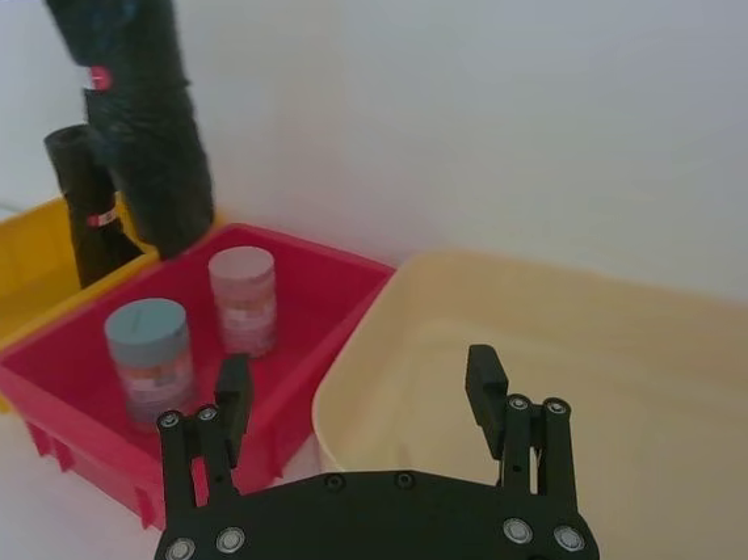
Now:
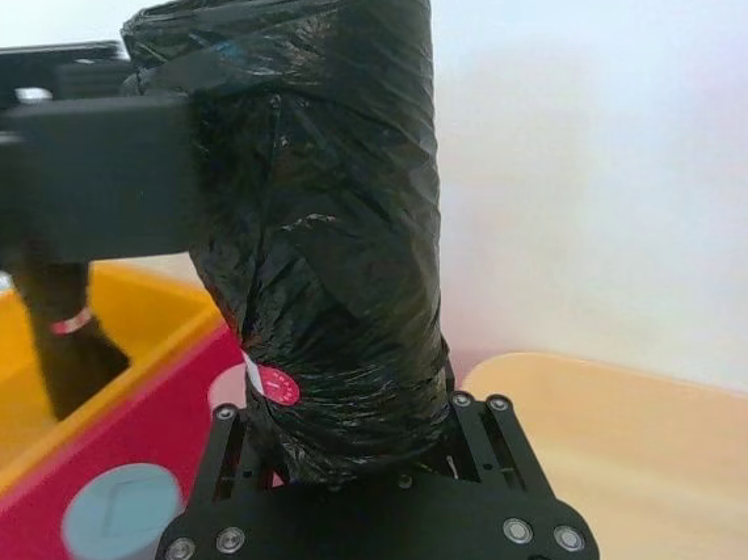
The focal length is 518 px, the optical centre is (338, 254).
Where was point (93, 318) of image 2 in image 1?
[118, 219]
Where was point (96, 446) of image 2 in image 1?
[123, 297]
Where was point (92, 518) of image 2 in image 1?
[124, 323]
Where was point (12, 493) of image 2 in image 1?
[65, 317]
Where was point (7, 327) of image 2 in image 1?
[45, 231]
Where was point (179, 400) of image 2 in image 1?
[184, 279]
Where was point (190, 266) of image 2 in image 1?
hidden
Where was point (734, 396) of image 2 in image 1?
[600, 276]
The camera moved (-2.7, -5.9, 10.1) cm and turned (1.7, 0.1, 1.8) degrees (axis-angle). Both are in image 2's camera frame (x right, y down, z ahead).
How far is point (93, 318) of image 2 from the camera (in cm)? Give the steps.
In image 1: (118, 219)
Lens distortion: small
Corrected for the turn = (118, 219) rotated by (-1.7, -0.1, -1.8) degrees = (116, 241)
Parallax in y = 241 - 318 = -77 px
Pixels from centre = 241 - 254 = -13 px
Depth = (focal length · move down - pixels from centre · move ahead) / parallax = (518 · (-5.9) - (-13) · 10.1) / (-77) = (-3056.2 - (-131.3)) / (-77) = -2924.9 / (-77) = 38.0 cm
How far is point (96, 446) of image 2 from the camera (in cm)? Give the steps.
In image 1: (123, 297)
Lens distortion: small
Corrected for the turn = (123, 297) rotated by (-1.7, -0.1, -1.8) degrees = (123, 319)
Parallax in y = 319 - 446 = -127 px
Pixels from centre = 319 - 254 = 65 px
Depth = (focal length · move down - pixels from centre · move ahead) / parallax = (518 · (-5.9) - 65 · 10.1) / (-127) = (-3056.2 - 656.5) / (-127) = -3712.7 / (-127) = 29.2 cm
